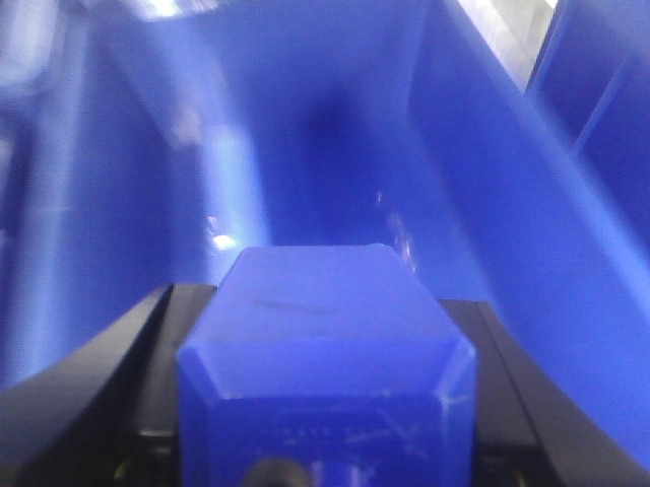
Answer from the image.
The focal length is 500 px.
(1) How far is the spot at (429,93) from me, looking through this camera? Use a full sentence.
Solution: In camera coordinates, the spot at (429,93) has a depth of 19.7 inches.
(2) Which is further into the scene, the spot at (620,127) or the spot at (375,465)? Use a full sentence.
Solution: Between the spot at (620,127) and the spot at (375,465), the more distant from the lens is the spot at (620,127).
(3) From this vantage point, how far off is the spot at (270,79)? Use a full sentence.
Solution: The spot at (270,79) sits 20.5 inches from the camera.
(4) Could you estimate how far the spot at (316,35) is from the camera? Use a full sentence.
Solution: From the lens, the spot at (316,35) is about 19.3 inches away.
